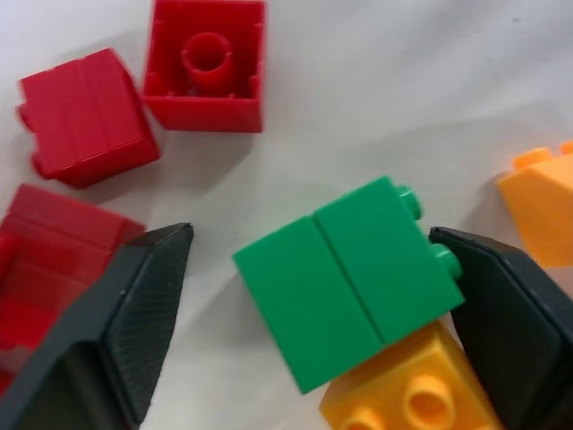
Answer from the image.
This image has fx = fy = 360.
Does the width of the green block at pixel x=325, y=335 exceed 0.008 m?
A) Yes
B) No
A) Yes
